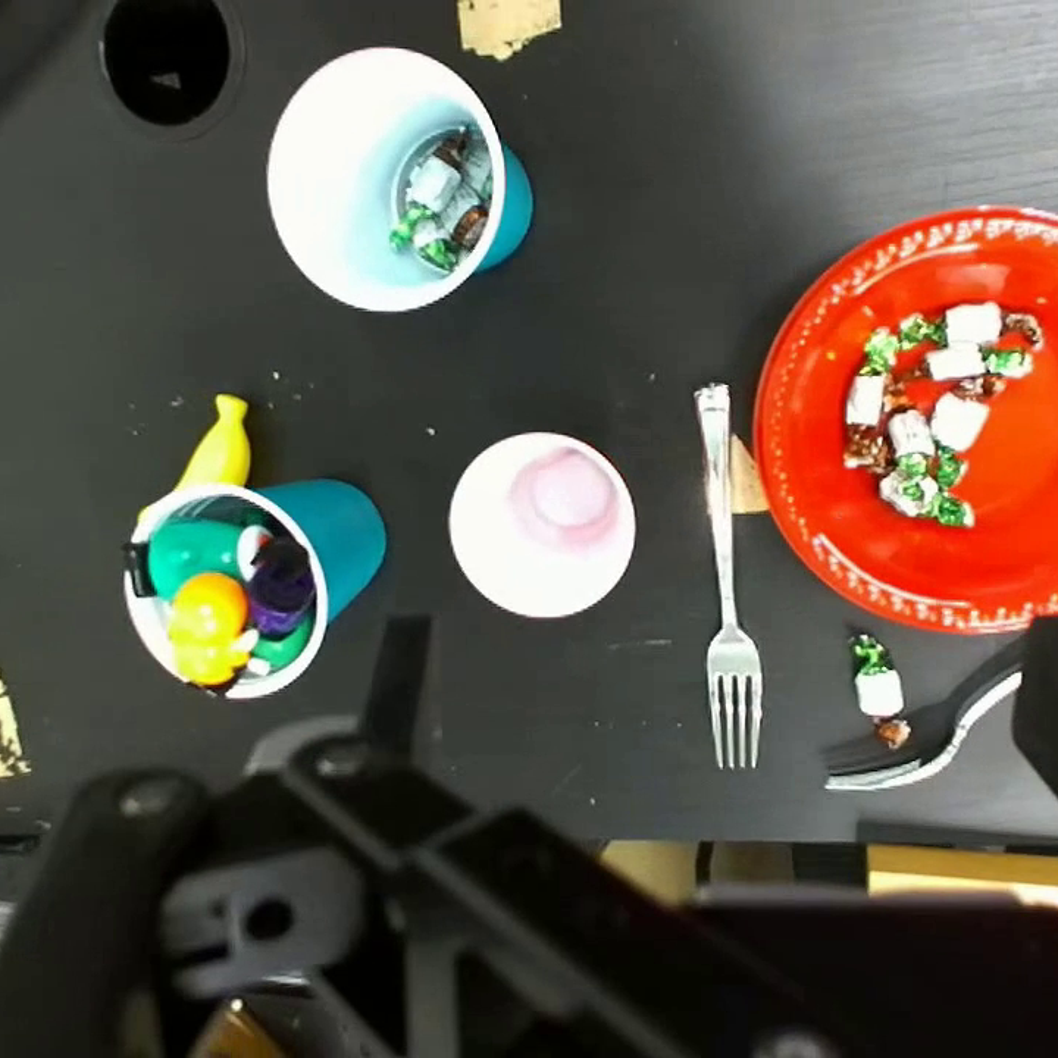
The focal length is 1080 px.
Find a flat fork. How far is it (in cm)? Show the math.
Location: (726, 587)
Edge pixels: (721, 383), (738, 768)
Apparent size = sqrt((738 - 721)^2 + (768 - 383)^2) = 385 px
True size: about 19.9 cm
Distance from the camera = focal length * true size / apparent size = 1080 * 19.9 / 385 = 55.8 cm
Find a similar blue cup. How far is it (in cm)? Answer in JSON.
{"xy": [343, 542], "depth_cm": 51.9}
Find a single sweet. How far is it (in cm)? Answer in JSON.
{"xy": [879, 689], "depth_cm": 53.1}
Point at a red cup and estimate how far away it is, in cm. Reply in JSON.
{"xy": [544, 529], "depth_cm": 52.9}
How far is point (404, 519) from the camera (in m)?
0.575
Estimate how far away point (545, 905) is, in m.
0.086
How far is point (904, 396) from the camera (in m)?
0.491
